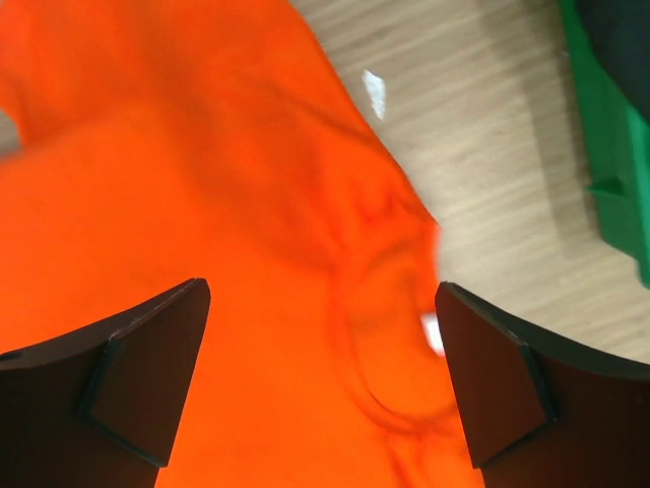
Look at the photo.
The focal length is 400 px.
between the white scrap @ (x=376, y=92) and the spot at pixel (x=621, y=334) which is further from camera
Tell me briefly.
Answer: The farther one is the spot at pixel (x=621, y=334).
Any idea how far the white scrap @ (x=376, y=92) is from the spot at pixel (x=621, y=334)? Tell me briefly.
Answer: It's about 0.255 m.
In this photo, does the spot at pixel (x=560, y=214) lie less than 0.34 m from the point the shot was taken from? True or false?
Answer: True
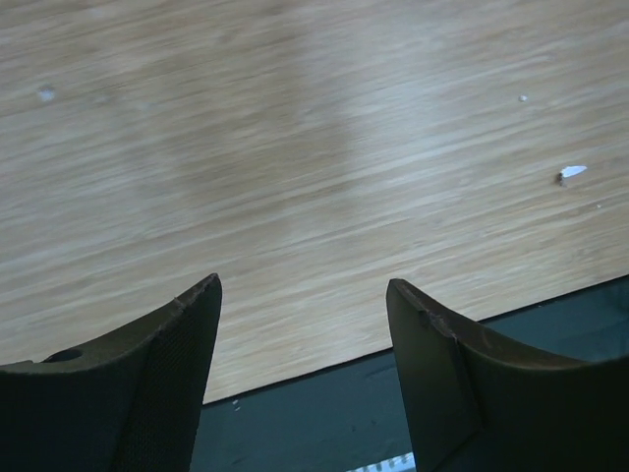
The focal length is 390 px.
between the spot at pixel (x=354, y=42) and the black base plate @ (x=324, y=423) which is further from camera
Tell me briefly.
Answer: The farther one is the black base plate @ (x=324, y=423).
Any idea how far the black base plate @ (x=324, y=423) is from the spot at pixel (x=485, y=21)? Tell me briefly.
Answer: It's about 0.281 m.
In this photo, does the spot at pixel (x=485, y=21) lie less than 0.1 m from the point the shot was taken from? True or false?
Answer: False
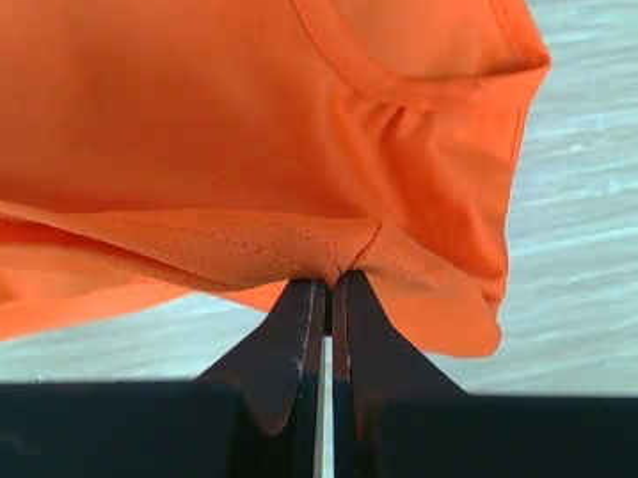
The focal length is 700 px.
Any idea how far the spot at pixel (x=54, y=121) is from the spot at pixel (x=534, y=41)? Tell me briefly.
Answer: It's about 0.187 m.
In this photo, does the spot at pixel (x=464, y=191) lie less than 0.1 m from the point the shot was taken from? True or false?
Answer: False
